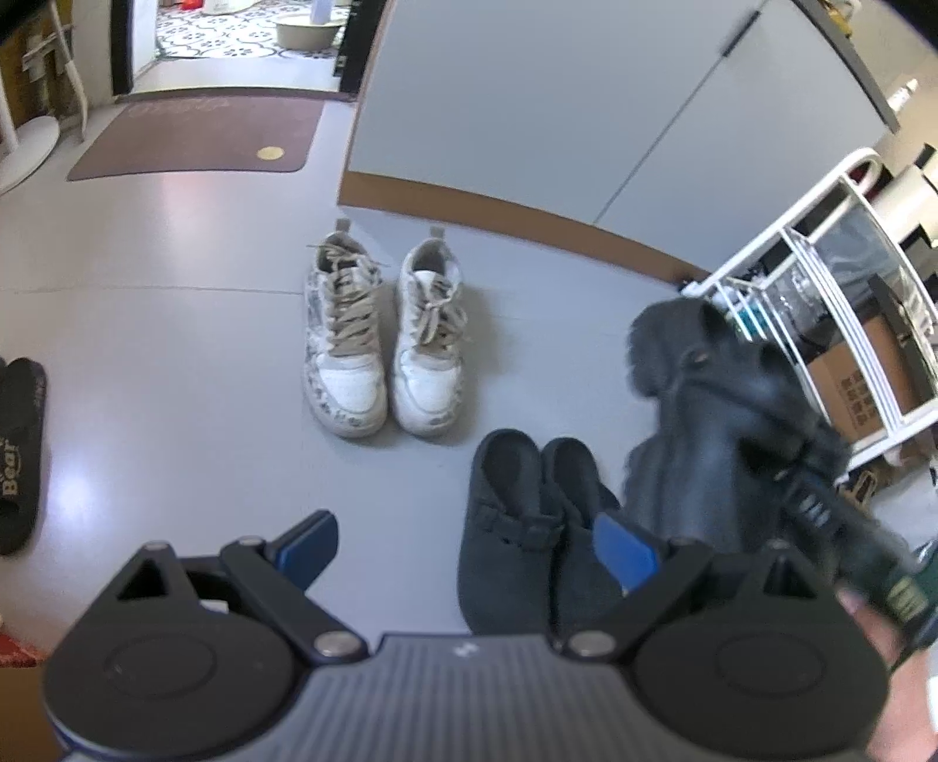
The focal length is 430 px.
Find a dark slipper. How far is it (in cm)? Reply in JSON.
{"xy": [513, 530], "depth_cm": 48.1}
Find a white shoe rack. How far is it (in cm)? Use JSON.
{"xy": [750, 300], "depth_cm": 82.3}
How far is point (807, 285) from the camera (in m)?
0.78
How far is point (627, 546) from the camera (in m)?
0.12
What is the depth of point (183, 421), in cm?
47.9
